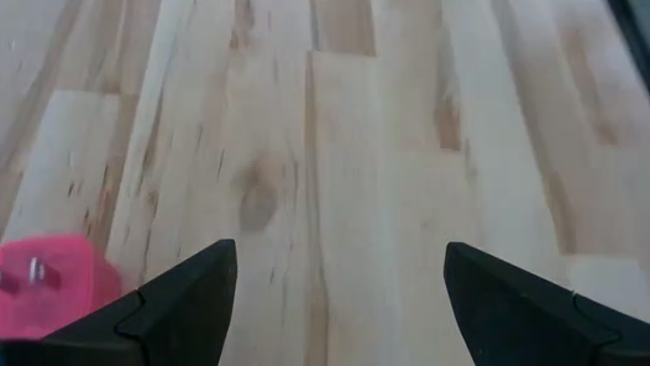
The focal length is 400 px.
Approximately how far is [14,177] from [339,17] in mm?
202

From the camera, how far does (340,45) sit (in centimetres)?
25.0

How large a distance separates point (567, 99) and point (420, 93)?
0.324 feet

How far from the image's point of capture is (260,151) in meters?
0.206

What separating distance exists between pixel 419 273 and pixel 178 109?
5.83 inches

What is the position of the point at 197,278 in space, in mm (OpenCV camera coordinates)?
(-26, 19, 79)

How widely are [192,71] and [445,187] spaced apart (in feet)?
0.500

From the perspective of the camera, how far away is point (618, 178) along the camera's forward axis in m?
0.239

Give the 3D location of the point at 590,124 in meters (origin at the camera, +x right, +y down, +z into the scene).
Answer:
(0.163, -0.036, 0.255)

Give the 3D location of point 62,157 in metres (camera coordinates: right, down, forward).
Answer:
(-0.126, -0.012, 0.185)

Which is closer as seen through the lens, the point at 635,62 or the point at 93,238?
the point at 93,238

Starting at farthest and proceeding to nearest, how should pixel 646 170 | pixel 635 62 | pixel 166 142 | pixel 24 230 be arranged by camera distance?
1. pixel 635 62
2. pixel 646 170
3. pixel 166 142
4. pixel 24 230

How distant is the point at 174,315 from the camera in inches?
2.61

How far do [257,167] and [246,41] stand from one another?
0.280 ft

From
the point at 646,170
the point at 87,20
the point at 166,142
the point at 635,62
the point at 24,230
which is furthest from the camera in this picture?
the point at 635,62

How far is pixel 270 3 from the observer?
0.256 meters

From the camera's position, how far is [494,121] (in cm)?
24.2

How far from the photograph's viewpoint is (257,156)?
204 millimetres

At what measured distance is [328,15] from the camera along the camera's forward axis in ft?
0.852

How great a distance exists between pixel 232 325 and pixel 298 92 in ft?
0.426

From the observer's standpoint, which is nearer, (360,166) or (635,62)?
(360,166)

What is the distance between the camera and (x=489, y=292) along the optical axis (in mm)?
85
